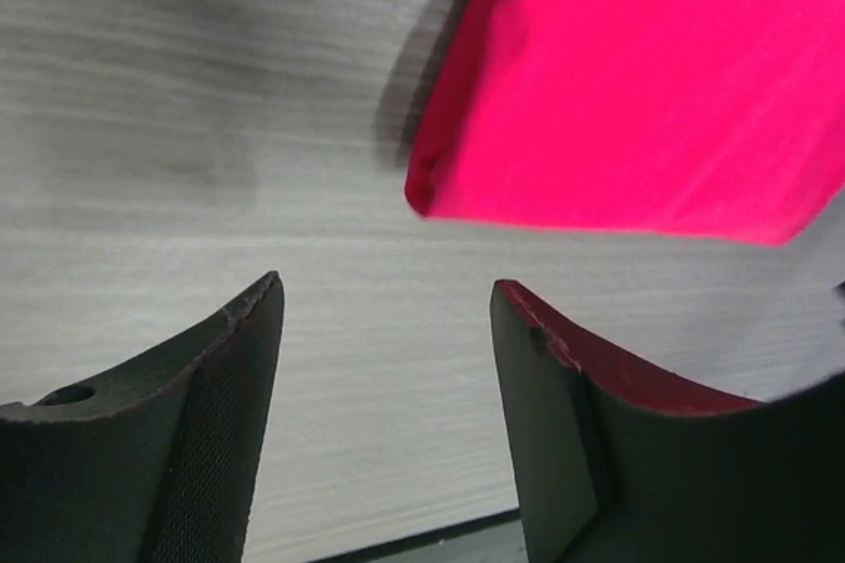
fingertips to the pink cloth at (659,69) ... 11.0cm
